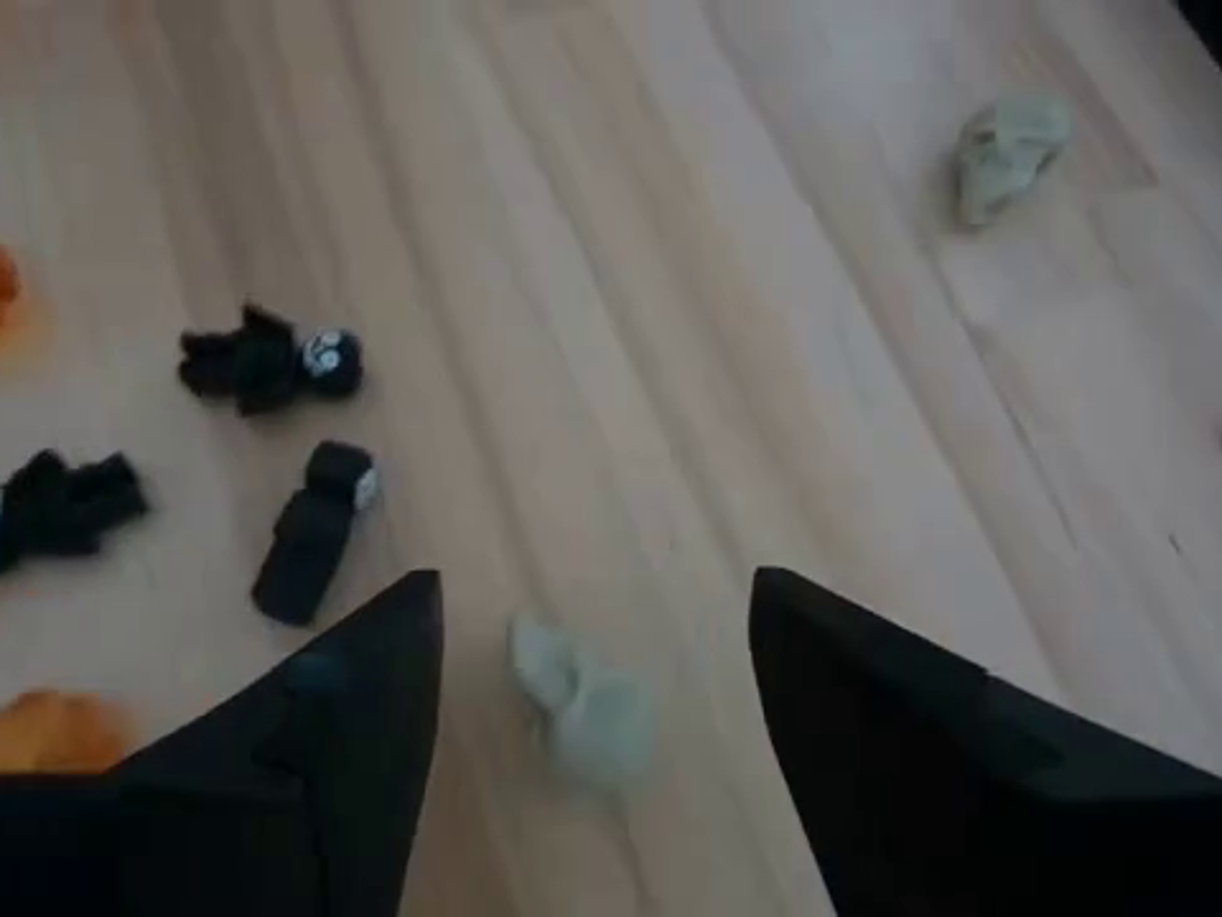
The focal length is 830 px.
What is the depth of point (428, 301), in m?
0.177
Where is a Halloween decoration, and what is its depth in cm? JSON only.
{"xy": [339, 475], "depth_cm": 15.3}
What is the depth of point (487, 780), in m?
0.149
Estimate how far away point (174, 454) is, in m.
0.161
